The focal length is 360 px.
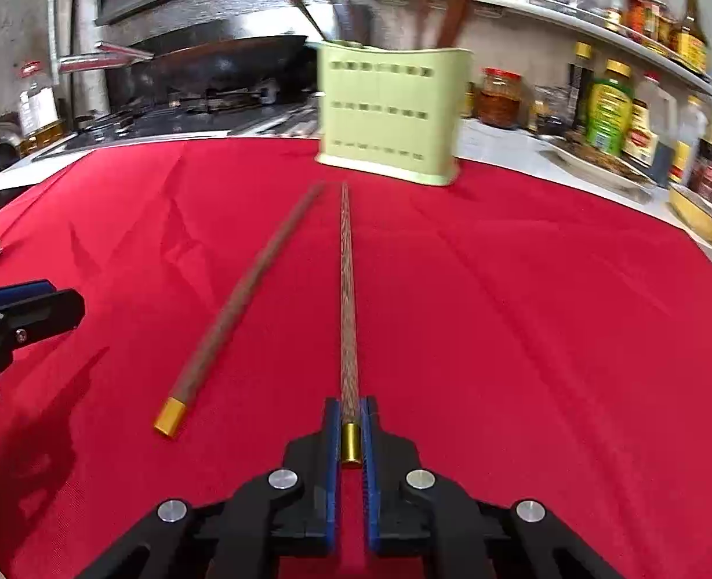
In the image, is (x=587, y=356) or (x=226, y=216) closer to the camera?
(x=587, y=356)

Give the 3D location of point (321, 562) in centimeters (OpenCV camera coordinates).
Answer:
(-1.0, 8.4, 8.7)

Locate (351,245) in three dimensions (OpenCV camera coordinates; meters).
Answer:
(-0.003, -0.028, 0.226)

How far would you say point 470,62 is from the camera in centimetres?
27.5

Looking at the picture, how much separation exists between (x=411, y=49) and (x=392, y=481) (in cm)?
86.8

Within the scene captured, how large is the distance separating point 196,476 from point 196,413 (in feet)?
0.092

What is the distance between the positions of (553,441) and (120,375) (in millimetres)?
195

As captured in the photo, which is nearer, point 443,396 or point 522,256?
point 443,396

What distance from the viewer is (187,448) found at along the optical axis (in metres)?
0.115

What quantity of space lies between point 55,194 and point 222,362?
17.14 inches

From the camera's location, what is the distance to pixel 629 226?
310 millimetres

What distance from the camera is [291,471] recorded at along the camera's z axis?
7.4 centimetres

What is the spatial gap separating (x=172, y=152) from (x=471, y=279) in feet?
1.431

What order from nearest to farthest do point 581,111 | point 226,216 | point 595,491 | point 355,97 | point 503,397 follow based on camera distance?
point 595,491 → point 503,397 → point 226,216 → point 355,97 → point 581,111

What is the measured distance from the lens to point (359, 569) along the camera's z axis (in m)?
0.086

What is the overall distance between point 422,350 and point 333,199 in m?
0.168

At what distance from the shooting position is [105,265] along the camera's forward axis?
0.210m

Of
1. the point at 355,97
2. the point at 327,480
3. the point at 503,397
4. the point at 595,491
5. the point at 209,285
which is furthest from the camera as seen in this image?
the point at 355,97

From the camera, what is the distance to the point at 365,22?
0.668 m

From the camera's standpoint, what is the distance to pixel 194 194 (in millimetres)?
300

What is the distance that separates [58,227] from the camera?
266mm

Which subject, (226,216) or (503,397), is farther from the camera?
(226,216)

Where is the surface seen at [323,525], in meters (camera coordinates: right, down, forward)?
(-0.006, 0.046, 0.059)
